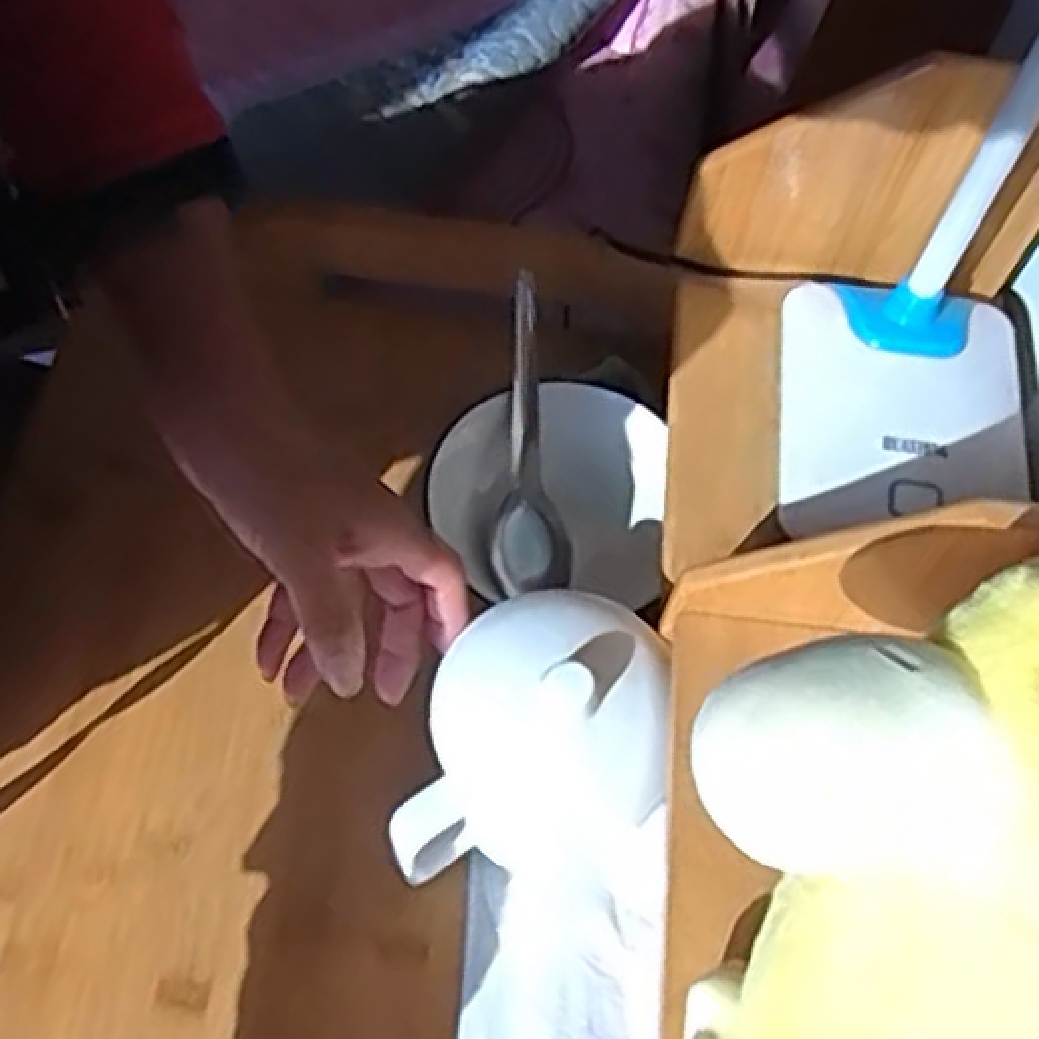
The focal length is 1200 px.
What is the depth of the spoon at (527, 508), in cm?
56.9
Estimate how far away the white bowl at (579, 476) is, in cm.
57.8
